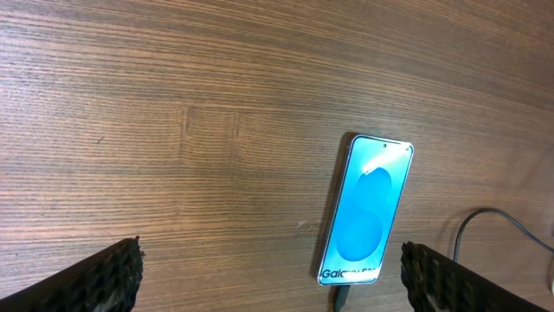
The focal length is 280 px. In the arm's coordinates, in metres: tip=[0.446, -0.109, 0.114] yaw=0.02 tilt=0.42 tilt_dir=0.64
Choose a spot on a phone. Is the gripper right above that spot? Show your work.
Phone: at (376, 167)
Where the gripper would land: (218, 167)
Gap right in the picture ≈ 0.139 m
Gap up in the picture ≈ -0.009 m
Picture right, in the arm's axes = (cos(yaw), sin(yaw)) = (cos(0.02), sin(0.02)) = (1.000, 0.020)
Picture up, in the arm's axes = (-sin(yaw), cos(yaw)) = (-0.020, 1.000)
Move = gap right · picture right + gap up · picture up = 0.139 · (1.000, 0.020) + (-0.009) · (-0.020, 1.000) = (0.139, -0.006) m
Target = tip + move = (0.446, -0.109) + (0.139, -0.006) = (0.585, -0.115) m
Length of the move = √(0.139² + (-0.006)²) = 0.139 m
Lined up (within 0.02 m)? 0.139 ≥ 0.02, so no
